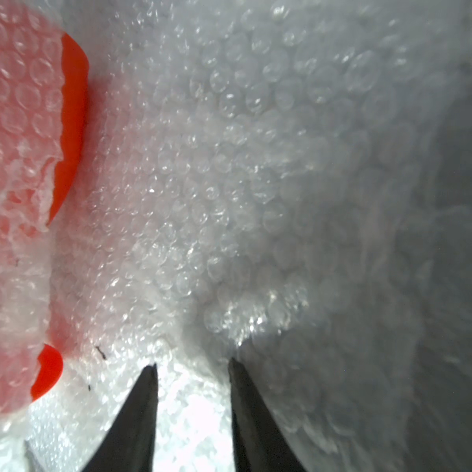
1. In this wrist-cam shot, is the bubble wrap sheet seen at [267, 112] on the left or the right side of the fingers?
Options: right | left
right
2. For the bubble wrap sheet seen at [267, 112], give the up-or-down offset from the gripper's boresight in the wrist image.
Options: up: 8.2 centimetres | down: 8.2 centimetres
up: 8.2 centimetres
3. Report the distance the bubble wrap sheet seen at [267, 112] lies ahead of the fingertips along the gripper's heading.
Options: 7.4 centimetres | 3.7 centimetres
3.7 centimetres
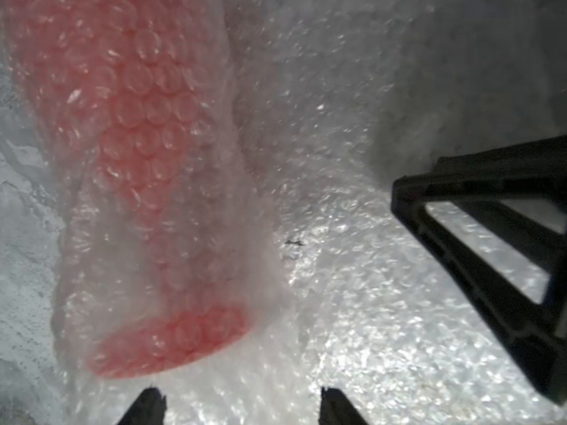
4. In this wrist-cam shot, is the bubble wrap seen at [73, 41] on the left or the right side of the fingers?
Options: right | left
left
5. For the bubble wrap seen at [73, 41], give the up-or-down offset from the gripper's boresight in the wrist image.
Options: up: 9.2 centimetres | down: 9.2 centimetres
up: 9.2 centimetres
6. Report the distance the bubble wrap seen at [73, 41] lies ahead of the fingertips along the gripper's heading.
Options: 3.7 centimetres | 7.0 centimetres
7.0 centimetres
